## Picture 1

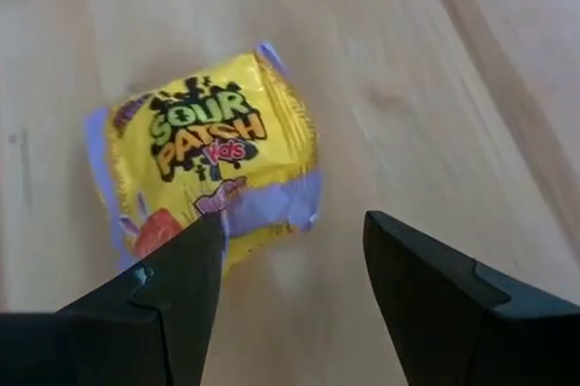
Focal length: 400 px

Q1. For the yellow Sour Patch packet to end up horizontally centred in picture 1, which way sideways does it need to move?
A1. Right

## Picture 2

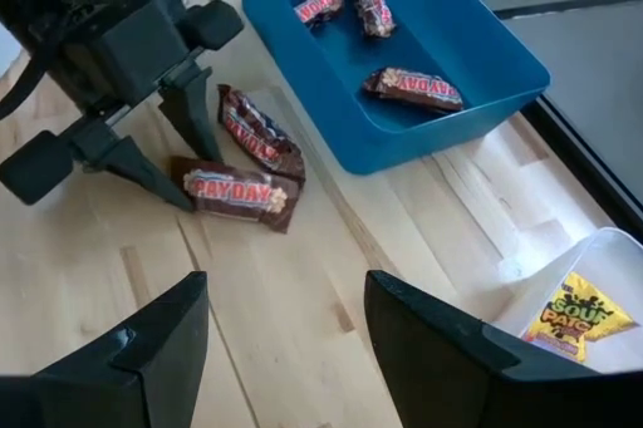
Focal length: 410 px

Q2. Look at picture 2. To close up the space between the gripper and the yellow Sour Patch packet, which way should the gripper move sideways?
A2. Right

